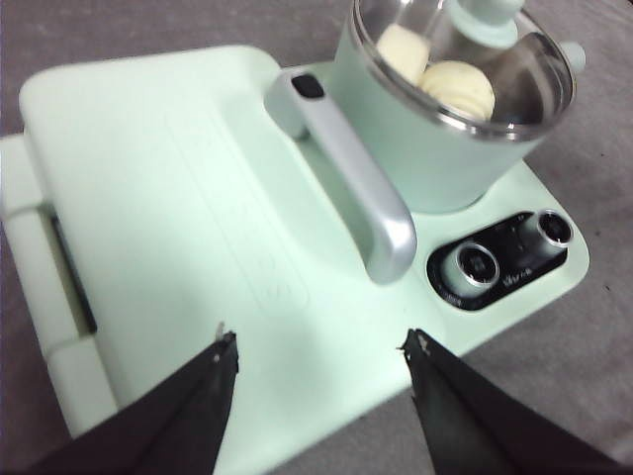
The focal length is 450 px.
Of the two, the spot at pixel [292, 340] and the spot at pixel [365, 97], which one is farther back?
the spot at pixel [365, 97]

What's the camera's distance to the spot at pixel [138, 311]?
0.211 metres

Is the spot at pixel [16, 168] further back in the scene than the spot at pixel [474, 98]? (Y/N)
N

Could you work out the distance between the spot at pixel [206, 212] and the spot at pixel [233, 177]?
0.029 metres

